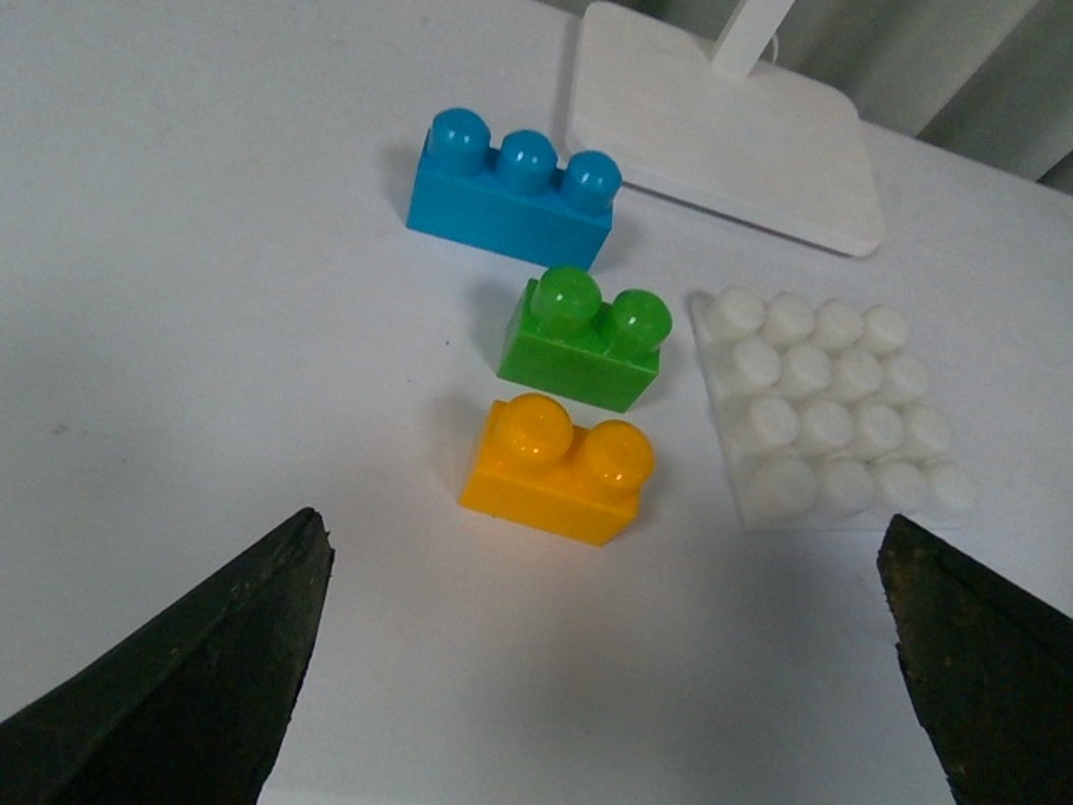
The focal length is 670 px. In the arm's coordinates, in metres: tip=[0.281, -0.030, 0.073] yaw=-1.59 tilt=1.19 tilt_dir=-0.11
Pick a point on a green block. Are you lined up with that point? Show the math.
Green block: pixel (582, 347)
Where the gripper would land if lowered vertically: (438, 747)
Gap right in the image ~ 0.037 m
Gap up in the image ~ 0.145 m
Image right, in the arm's axes = (cos(yaw), sin(yaw)) = (cos(-1.59), sin(-1.59)) = (-0.019, -1.000)
Image up, in the arm's axes = (-sin(yaw), cos(yaw)) = (1.000, -0.019)
Move = gap right * image right + gap up * image up = 0.037 * (-0.019, -1.000) + 0.145 * (1.000, -0.019) = (0.144, -0.040) m
Goal = tip + move = (0.281, -0.030) + (0.144, -0.040) = (0.425, -0.070) m
Distance to move = sqrt(0.144**2 + (-0.040)**2) = 0.149 m
Lined up (within 0.02 m)? 0.149 >= 0.02, so no
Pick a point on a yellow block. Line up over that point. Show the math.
Yellow block: pixel (545, 473)
Where the gripper would land if lowered vertically: (438, 747)
Gap right in the image ~ 0.022 m
Gap up in the image ~ 0.081 m
Image right, in the arm's axes = (cos(yaw), sin(yaw)) = (cos(-1.59), sin(-1.59)) = (-0.019, -1.000)
Image up, in the arm's axes = (-sin(yaw), cos(yaw)) = (1.000, -0.019)
Move = gap right * image right + gap up * image up = 0.022 * (-0.019, -1.000) + 0.081 * (1.000, -0.019) = (0.081, -0.024) m
Goal = tip + move = (0.281, -0.030) + (0.081, -0.024) = (0.362, -0.054) m
Distance to move = sqrt(0.081**2 + (-0.024)**2) = 0.084 m
Lined up before moving (within 0.02 m)? 0.084 >= 0.02, so no
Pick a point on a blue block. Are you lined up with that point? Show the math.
Blue block: pixel (505, 200)
Where the gripper would land if lowered vertically: (438, 747)
Gap right in the image ~ -0.001 m
Gap up in the image ~ 0.219 m
Image right, in the arm's axes = (cos(yaw), sin(yaw)) = (cos(-1.59), sin(-1.59)) = (-0.019, -1.000)
Image up, in the arm's axes = (-sin(yaw), cos(yaw)) = (1.000, -0.019)
Move = gap right * image right + gap up * image up = -0.001 * (-0.019, -1.000) + 0.219 * (1.000, -0.019) = (0.219, -0.003) m
Goal = tip + move = (0.281, -0.030) + (0.219, -0.003) = (0.500, -0.033) m
Distance to move = sqrt(0.219**2 + (-0.003)**2) = 0.219 m
Lined up (within 0.02 m)? 0.219 >= 0.02, so no
